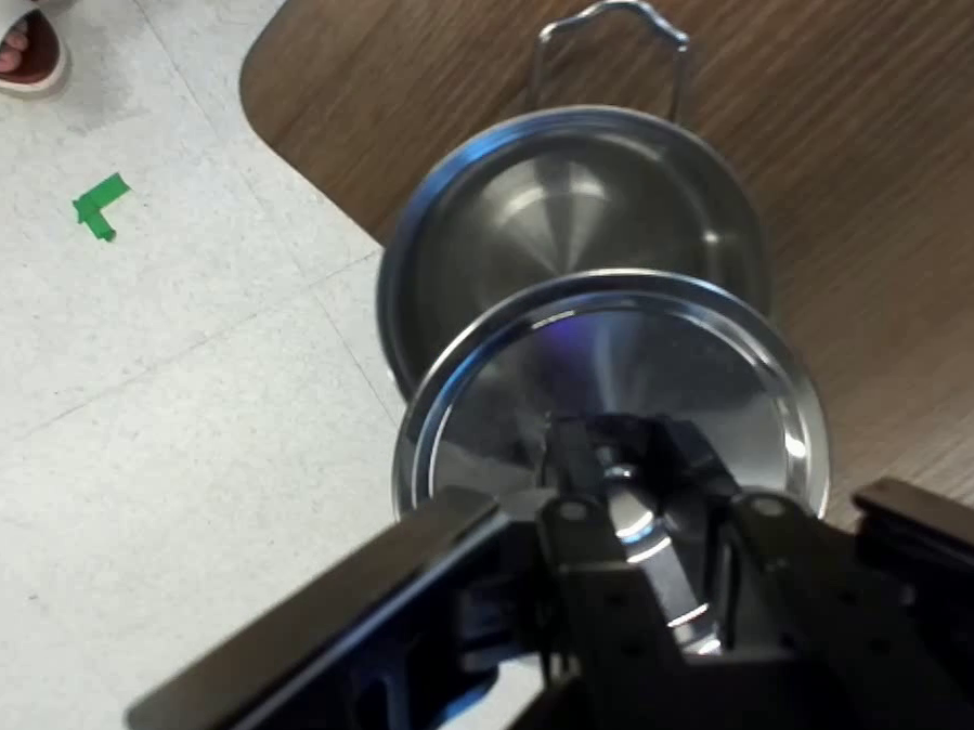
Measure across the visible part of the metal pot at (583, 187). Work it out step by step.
Real size ≈ 7.9 cm
Opposite edges: (397, 225), (713, 150)
Apparent size = √((713 - 397)² + (225 - 150)²) = 325 px
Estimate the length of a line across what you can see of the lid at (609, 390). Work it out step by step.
Real size ≈ 8.7 cm
Opposite edges: (420, 390), (814, 391)
Apparent size = √((814 - 420)² + (391 - 390)²) = 394 px
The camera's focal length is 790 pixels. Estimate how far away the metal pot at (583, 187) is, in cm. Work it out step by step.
Depth = focal length · real size / apparent size = 790 · 7.9 / 325 = 19.2 cm
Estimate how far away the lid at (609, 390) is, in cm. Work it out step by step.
Depth = focal length · real size / apparent size = 790 · 8.7 / 394 = 17.4 cm
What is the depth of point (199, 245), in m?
0.911
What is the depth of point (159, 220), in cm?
90.3
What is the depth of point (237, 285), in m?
0.926
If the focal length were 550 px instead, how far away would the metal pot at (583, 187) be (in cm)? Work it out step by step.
Depth = focal length · real size / apparent size = 550 · 7.9 / 325 = 13.4 cm
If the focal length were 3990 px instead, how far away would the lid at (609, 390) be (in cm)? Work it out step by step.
Depth = focal length · real size / apparent size = 3990 · 8.7 / 394 = 88.1 cm
